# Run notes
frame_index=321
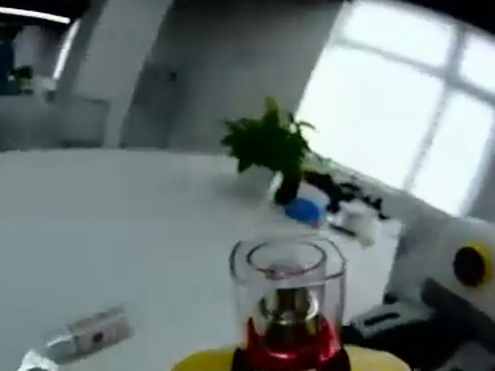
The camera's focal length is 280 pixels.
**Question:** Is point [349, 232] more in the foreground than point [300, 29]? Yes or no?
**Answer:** yes

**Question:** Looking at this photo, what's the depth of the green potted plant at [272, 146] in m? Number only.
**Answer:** 0.99

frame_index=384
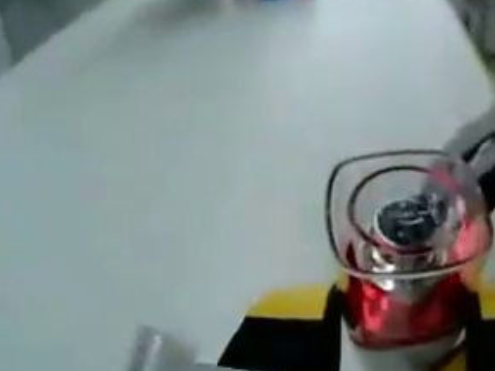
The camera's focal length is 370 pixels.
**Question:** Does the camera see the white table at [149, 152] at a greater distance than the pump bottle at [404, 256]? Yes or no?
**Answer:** yes

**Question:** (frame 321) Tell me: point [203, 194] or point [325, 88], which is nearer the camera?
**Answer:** point [203, 194]

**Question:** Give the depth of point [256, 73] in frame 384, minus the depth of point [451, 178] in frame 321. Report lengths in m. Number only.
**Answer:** -1.32

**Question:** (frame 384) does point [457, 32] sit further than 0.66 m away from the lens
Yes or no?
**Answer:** no

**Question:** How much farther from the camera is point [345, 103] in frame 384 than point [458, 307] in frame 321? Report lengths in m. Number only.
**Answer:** 0.28

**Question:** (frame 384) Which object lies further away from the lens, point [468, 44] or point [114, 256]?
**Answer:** point [468, 44]

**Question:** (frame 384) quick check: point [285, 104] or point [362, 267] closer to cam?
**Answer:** point [362, 267]

